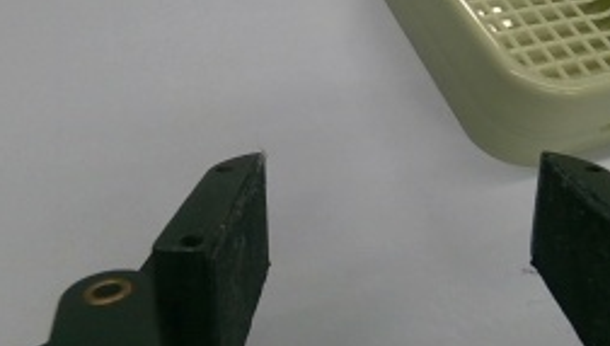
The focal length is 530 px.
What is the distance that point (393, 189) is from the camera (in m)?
0.163

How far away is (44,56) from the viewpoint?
19.5 centimetres

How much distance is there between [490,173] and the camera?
167 mm

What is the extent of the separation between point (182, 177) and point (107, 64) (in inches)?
2.35

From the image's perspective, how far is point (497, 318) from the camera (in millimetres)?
139

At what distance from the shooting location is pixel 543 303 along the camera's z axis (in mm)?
141

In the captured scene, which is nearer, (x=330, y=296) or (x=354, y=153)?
(x=330, y=296)

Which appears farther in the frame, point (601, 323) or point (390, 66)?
point (390, 66)

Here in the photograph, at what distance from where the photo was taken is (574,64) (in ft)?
0.573

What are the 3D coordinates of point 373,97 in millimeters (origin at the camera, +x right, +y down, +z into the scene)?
(25, -27, 186)

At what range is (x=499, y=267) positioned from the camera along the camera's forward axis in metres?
0.148

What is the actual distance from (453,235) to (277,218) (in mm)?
53

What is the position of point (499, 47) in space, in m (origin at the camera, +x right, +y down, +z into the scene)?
(0.060, -0.039, 0.156)

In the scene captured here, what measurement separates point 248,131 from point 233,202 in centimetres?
9.4

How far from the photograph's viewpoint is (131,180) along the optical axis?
164 millimetres

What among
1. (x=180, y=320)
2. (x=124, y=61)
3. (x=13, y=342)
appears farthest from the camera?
(x=124, y=61)

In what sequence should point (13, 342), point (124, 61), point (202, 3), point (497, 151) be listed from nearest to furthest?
point (13, 342)
point (497, 151)
point (124, 61)
point (202, 3)

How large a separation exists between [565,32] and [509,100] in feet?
0.189

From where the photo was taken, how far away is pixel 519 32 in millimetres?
183

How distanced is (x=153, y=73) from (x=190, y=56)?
0.048 feet

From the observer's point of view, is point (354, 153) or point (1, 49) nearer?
point (354, 153)

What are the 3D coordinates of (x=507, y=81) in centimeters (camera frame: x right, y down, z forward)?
(6.0, -2.7, 15.1)

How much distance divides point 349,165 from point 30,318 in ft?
0.318
